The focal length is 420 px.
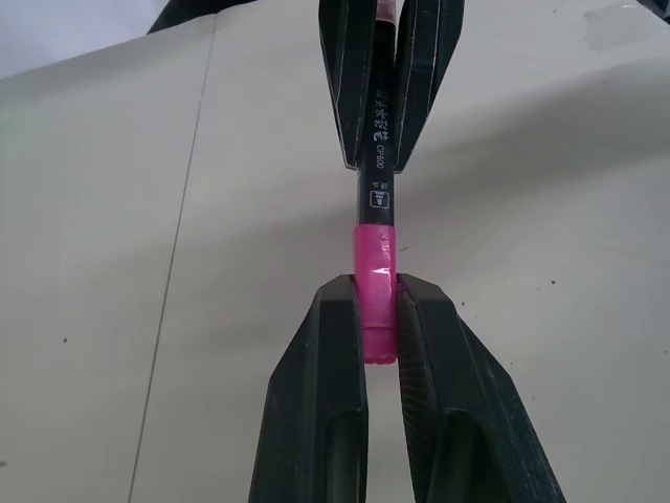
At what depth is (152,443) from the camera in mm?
196

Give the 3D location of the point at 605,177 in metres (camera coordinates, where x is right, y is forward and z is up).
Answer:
(0.148, 0.223, 0.041)

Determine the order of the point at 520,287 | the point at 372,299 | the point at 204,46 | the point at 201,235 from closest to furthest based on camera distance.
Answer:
the point at 372,299 < the point at 520,287 < the point at 201,235 < the point at 204,46

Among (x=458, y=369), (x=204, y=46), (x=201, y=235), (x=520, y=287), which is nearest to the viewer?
(x=458, y=369)

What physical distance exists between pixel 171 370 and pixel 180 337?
0.061 ft

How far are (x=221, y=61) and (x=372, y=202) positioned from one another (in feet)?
1.274

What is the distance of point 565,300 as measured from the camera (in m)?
0.190

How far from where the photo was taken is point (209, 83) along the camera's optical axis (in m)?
0.395

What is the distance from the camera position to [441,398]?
2.39 inches

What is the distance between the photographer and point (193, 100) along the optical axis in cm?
38.3

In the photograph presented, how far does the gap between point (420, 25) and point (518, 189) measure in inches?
6.25

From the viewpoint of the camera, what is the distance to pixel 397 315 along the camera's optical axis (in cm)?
9.0

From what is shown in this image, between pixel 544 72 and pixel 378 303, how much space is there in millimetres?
275

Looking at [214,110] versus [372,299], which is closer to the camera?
[372,299]

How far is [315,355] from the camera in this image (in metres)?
0.067

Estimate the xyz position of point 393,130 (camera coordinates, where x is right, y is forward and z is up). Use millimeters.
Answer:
(14, 100, 30)

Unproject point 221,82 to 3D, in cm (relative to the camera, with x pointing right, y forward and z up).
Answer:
(-10.8, 39.1, 16.3)

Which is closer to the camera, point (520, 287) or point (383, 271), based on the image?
point (383, 271)

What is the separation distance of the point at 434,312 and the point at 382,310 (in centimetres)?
1.7

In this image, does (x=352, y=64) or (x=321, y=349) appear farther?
(x=352, y=64)

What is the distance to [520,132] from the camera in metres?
0.256

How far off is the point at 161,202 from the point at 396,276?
25.3 centimetres

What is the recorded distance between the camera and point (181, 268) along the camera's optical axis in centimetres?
25.8
